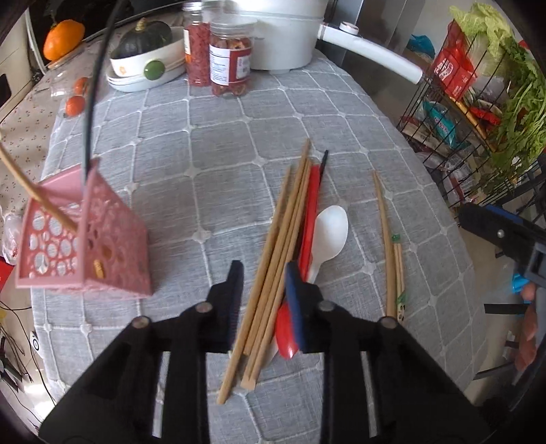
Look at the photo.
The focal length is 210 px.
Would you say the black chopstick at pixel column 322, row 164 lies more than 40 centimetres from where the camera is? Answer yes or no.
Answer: No.
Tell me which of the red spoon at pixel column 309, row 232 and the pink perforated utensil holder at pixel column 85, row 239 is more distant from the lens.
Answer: The red spoon.
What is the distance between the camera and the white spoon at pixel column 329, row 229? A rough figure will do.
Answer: 20 centimetres.
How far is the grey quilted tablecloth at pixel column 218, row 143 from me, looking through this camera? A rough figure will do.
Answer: 23 centimetres.
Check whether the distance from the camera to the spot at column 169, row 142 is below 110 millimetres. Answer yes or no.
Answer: No.
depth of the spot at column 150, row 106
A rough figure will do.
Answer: 25 centimetres.
